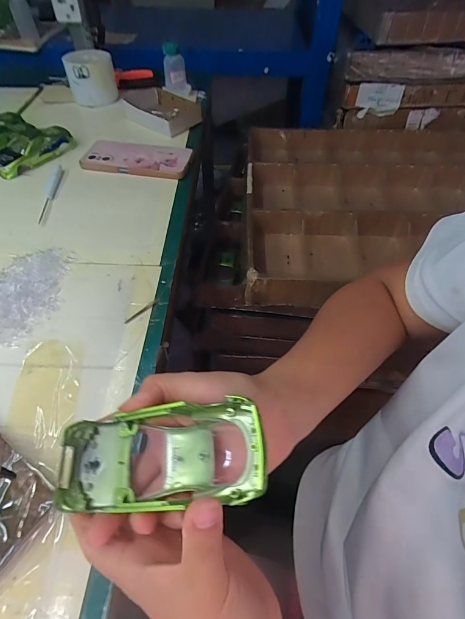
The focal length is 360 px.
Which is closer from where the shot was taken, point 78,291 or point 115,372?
point 115,372

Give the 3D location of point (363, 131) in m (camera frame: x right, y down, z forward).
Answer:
(0.281, -0.382, 0.766)

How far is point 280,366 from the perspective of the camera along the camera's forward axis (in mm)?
260

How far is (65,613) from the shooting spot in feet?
0.71

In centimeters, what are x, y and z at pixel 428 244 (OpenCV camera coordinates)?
(18.0, -6.0, 32.9)

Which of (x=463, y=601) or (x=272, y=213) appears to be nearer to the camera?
(x=463, y=601)

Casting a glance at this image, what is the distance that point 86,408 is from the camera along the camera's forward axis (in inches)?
11.82

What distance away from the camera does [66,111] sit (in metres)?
0.64

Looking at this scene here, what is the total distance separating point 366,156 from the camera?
71.4 centimetres

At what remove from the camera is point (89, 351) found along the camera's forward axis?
0.34m

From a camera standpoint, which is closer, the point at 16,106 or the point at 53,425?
the point at 53,425

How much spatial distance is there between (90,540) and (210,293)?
0.37m

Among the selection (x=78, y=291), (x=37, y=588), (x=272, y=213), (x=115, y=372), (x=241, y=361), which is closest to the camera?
(x=37, y=588)

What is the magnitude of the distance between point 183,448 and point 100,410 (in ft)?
0.35

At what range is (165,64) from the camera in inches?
25.78

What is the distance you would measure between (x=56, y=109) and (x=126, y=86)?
0.451ft

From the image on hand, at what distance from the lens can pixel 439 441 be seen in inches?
10.20

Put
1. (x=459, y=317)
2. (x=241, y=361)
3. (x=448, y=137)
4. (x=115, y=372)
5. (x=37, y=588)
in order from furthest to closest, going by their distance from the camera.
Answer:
(x=448, y=137)
(x=241, y=361)
(x=115, y=372)
(x=459, y=317)
(x=37, y=588)

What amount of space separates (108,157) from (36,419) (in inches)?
15.65

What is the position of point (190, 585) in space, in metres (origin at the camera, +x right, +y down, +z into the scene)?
(-0.020, 0.133, 0.172)

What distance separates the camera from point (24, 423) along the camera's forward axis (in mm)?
290

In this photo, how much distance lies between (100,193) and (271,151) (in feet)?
1.30

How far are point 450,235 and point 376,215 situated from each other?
259 mm
